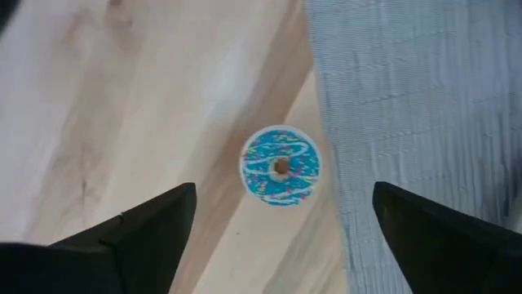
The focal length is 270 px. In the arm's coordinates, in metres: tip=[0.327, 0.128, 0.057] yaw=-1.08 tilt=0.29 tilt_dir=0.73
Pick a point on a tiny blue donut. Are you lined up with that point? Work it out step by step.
Tiny blue donut: pixel (280, 166)
Where the gripper would land: (286, 175)
Error right in the picture ≈ -0.003 m
Error up in the picture ≈ 0.006 m
Picture right, in the arm's axes = (cos(yaw), sin(yaw)) = (cos(-1.08), sin(-1.08)) = (0.471, -0.882)
Picture up, in the arm's axes = (-sin(yaw), cos(yaw)) = (0.882, 0.471)
Move = error right × picture right + error up × picture up = -0.003 × (0.471, -0.882) + 0.006 × (0.882, 0.471) = (0.004, 0.005) m
Target = tip + move = (0.327, 0.128) + (0.004, 0.005) = (0.331, 0.133) m
Length of the move = √(0.004² + 0.005²) = 0.006 m
Lined up (within 0.02 m)? 0.006 < 0.02, so yes
